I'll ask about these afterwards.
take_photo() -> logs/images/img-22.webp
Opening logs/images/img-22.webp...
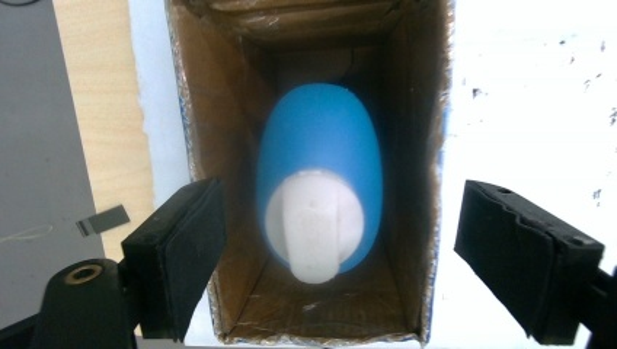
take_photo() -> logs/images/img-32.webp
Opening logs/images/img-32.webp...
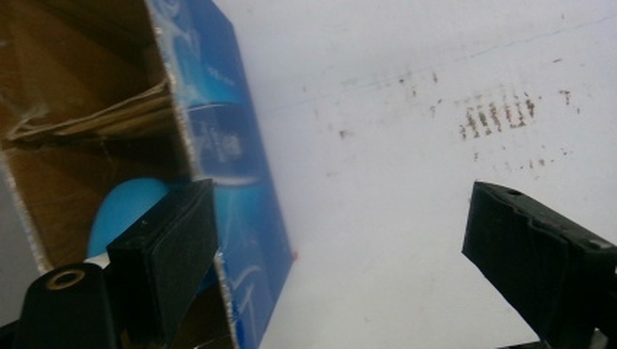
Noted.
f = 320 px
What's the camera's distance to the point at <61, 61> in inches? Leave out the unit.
8.4
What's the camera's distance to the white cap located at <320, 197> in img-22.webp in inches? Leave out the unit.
3.9
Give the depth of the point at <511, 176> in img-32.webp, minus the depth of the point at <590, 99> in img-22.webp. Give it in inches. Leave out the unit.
1.7
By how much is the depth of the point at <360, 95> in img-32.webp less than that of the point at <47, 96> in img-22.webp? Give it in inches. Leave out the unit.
26.2
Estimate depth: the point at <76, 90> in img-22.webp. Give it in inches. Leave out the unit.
12.5
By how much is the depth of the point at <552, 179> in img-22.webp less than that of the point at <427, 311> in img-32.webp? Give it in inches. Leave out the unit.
1.9
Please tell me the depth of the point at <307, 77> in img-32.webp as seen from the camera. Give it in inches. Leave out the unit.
12.2
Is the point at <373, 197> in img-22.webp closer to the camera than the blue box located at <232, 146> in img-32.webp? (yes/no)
yes
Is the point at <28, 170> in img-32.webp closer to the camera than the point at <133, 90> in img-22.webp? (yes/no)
yes
